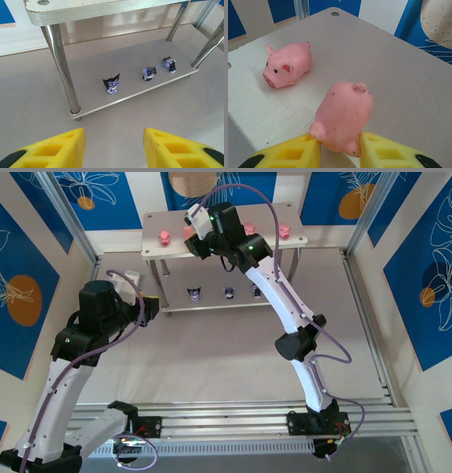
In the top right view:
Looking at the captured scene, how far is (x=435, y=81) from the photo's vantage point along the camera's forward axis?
0.154 meters

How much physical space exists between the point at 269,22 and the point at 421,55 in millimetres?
561

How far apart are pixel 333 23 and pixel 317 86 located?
11.0cm

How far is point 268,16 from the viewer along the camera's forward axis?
0.543 metres

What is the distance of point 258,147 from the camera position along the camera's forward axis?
10.2 centimetres

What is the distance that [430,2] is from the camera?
0.976ft

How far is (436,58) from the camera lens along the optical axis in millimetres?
178

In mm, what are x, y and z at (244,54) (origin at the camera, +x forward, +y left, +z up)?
(156, 101, 32)

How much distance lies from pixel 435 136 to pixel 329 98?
0.309 feet

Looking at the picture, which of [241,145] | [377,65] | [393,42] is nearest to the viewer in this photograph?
[377,65]

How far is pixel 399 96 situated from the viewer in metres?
0.139

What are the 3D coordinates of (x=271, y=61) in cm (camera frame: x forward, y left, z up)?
(11.9, 5.5, 1.8)

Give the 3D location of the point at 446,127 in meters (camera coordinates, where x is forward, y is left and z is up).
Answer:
(0.123, -0.087, -0.036)

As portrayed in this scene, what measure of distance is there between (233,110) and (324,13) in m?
0.174

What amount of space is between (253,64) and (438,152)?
17.7 centimetres

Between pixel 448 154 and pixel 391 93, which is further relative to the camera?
pixel 391 93

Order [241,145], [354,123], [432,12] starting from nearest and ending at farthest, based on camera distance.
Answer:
[354,123]
[432,12]
[241,145]

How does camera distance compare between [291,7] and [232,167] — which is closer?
[232,167]

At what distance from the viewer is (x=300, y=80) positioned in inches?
5.54

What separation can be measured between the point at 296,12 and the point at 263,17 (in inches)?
5.25

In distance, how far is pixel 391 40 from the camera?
0.193m

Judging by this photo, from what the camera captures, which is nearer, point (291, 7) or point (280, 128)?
point (280, 128)

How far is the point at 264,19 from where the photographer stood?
539mm
